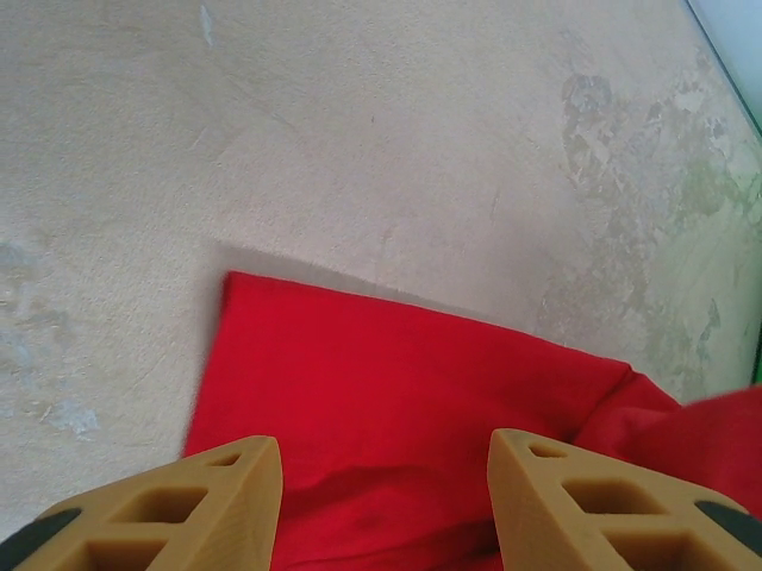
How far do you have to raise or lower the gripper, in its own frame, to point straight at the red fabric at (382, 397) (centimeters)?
Down 6.7 centimeters.
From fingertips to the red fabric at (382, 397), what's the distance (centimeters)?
11.7 centimeters.
